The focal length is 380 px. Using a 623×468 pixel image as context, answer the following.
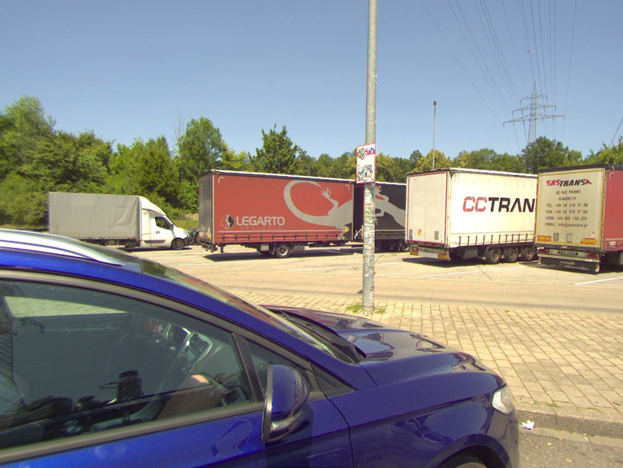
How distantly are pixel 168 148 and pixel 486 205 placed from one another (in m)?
38.8

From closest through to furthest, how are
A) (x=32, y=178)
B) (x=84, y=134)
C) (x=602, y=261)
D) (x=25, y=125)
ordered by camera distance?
(x=602, y=261) → (x=32, y=178) → (x=25, y=125) → (x=84, y=134)

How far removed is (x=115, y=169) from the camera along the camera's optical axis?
44.0 m

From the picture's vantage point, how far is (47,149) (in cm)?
3730

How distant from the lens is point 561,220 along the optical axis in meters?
15.2

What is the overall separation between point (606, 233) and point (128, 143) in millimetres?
45009

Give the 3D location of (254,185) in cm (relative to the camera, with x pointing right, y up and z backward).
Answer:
(-274, 220, -1831)

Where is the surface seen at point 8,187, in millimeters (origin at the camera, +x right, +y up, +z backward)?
(-27297, 4046, -35149)

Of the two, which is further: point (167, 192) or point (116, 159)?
point (116, 159)

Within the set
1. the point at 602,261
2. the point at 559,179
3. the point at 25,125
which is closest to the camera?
the point at 559,179

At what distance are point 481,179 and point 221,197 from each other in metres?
11.6

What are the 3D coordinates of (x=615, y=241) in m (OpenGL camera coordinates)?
(11.79, -0.26, -14.65)

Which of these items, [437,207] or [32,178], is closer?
[437,207]

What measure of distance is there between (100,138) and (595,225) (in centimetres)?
5012

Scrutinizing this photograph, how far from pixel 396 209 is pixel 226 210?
10337 mm

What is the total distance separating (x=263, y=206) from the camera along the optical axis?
60.9 ft

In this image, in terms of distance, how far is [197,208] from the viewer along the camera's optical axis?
1937 centimetres

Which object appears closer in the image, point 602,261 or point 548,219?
point 548,219

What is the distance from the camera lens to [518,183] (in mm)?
17935

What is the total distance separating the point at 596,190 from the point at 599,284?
427 cm

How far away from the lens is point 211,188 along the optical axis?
17350 mm

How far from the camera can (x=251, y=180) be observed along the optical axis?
1824 cm

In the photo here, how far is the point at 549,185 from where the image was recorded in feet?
51.2
